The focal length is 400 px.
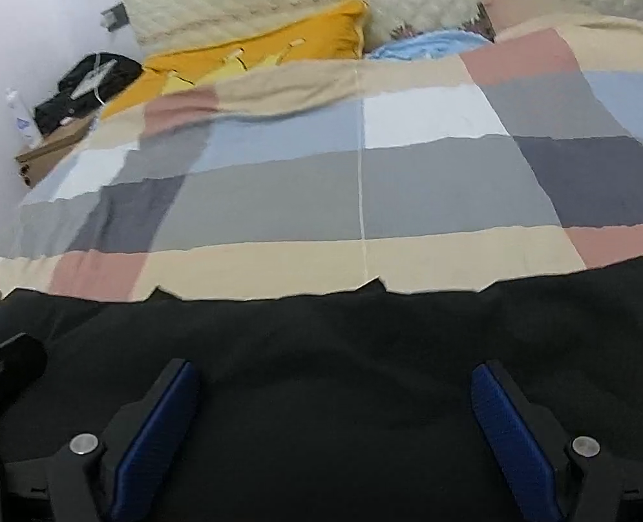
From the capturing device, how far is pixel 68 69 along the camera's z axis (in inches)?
47.21

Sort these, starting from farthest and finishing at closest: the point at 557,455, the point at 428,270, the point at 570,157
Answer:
the point at 570,157 > the point at 428,270 > the point at 557,455

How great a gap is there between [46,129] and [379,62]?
1.087m

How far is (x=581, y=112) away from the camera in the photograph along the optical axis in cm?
42.8

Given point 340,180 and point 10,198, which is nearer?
point 340,180

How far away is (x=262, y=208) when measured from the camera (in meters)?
0.448

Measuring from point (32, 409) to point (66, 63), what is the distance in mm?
1628

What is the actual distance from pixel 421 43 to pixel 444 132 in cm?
36.4

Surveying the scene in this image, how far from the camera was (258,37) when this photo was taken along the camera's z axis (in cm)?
81.3

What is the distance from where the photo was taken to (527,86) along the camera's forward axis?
0.491 meters

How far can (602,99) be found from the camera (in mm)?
430

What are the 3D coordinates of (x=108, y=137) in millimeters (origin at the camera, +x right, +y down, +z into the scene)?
(-465, -267, 745)

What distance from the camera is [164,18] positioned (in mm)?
913

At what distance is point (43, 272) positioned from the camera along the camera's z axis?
48.0cm

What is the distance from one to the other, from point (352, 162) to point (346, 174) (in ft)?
0.087

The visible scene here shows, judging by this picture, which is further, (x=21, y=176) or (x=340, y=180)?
(x=21, y=176)

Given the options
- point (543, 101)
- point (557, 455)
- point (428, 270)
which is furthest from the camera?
point (543, 101)

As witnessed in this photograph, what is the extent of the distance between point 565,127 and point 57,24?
1.676 meters

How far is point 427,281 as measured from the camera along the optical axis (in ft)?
1.048

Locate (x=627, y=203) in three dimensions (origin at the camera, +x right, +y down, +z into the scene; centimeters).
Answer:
(30.8, -5.7, 31.2)

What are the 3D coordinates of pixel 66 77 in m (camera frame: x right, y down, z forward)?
(-0.965, -0.684, 1.154)

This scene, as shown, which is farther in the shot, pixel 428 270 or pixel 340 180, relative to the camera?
pixel 340 180

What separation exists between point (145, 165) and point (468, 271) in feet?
1.814
